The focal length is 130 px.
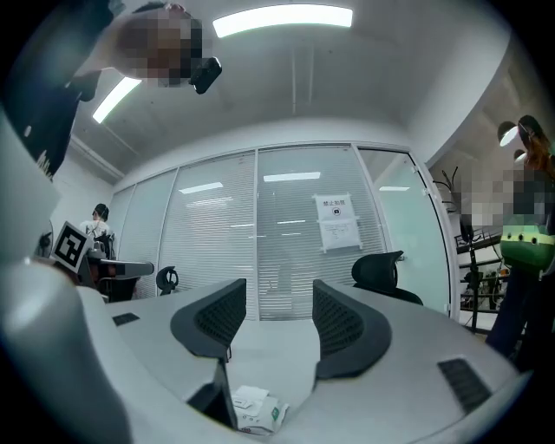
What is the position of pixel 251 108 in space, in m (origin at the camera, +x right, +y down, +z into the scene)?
(-0.412, -1.734, 1.714)

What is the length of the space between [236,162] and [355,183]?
4.083ft

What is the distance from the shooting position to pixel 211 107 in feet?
5.636

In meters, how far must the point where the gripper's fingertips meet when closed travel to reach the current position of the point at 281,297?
0.941

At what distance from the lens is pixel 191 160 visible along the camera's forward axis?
4.826ft

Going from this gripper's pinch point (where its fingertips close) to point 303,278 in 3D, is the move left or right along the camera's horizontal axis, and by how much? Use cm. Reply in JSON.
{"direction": "right", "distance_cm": 19.8}

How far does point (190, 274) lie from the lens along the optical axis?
39.58 inches

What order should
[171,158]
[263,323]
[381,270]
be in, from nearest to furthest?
[381,270]
[263,323]
[171,158]

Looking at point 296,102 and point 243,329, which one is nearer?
point 243,329

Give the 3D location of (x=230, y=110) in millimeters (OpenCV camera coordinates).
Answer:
(-787, -1809, 1780)

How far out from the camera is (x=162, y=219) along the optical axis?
1236 mm

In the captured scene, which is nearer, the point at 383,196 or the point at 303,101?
the point at 383,196

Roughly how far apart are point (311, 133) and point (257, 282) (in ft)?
5.444

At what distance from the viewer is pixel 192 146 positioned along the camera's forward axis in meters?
1.590

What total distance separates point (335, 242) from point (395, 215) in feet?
2.324

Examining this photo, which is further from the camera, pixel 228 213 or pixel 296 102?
pixel 296 102

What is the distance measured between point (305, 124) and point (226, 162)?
3.579 feet

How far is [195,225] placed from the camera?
1156mm

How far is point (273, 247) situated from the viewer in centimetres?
101.1

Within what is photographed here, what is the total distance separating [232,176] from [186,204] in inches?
23.61

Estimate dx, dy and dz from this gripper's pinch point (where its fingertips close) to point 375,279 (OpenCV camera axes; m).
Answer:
(0.422, 0.206, 0.341)

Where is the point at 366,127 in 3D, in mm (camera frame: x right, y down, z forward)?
(1197, -1223, 1355)

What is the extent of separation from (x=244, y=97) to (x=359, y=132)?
5.941ft

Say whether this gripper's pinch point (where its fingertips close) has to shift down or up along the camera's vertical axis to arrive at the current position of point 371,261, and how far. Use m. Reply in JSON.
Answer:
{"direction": "down", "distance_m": 0.149}

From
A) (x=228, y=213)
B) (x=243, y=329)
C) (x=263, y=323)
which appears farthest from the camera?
(x=228, y=213)

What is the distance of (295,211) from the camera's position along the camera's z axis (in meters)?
1.089

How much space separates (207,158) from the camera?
1.424m
